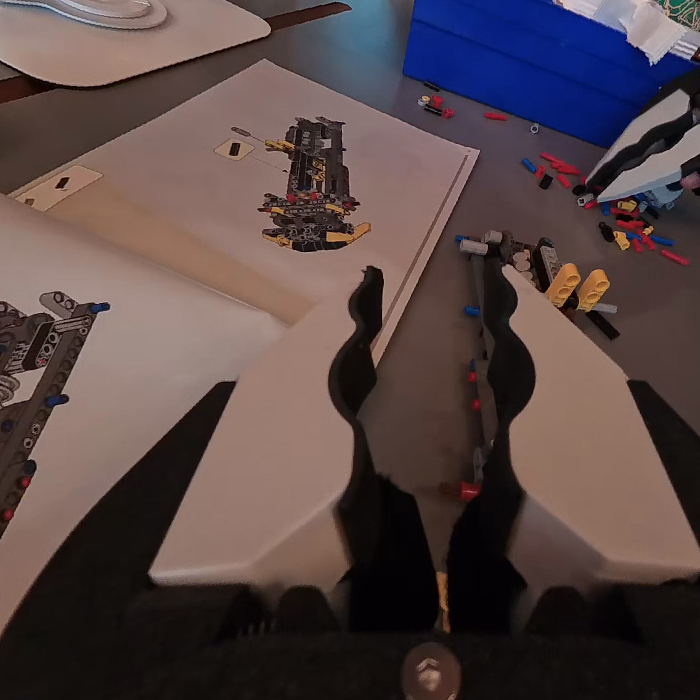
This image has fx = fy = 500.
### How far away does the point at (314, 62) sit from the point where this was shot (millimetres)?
The distance from the camera to the point at (314, 62) is 445 millimetres.

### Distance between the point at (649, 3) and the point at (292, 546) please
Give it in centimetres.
The actual distance between the point at (649, 3) and the point at (292, 546) is close to 50.7 centimetres.

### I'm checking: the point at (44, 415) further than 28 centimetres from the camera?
Nope

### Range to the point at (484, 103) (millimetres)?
The estimated depth of the point at (484, 103) from the camera is 471 millimetres.

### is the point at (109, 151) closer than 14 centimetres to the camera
Nope

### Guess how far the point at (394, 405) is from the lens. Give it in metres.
The point at (394, 405) is at a depth of 0.229 metres.

